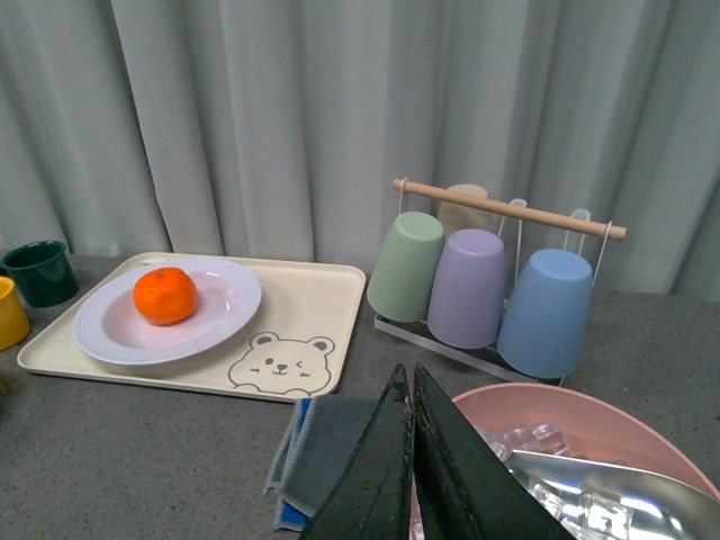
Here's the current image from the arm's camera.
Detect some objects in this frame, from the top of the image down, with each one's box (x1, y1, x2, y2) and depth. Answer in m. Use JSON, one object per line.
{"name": "cup drying rack", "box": [375, 178, 627, 386], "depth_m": 0.521}
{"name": "green cup", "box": [367, 212, 444, 323], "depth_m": 0.478}
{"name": "purple cup", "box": [428, 228, 506, 349], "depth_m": 0.430}
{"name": "green cup", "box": [0, 241, 79, 307], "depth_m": 0.607}
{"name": "blue cup", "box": [497, 249, 593, 379], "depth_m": 0.400}
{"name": "beige bear tray", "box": [18, 253, 366, 402], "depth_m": 0.548}
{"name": "white plate", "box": [73, 256, 261, 366], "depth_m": 0.546}
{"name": "orange fruit", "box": [133, 267, 197, 325], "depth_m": 0.553}
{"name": "yellow mug", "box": [0, 276, 30, 351], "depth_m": 0.554}
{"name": "pink bowl", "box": [453, 382, 720, 500], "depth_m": 0.342}
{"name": "gray cloth", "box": [264, 395, 377, 528], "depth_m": 0.400}
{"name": "metal scoop", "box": [504, 451, 720, 540], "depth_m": 0.274}

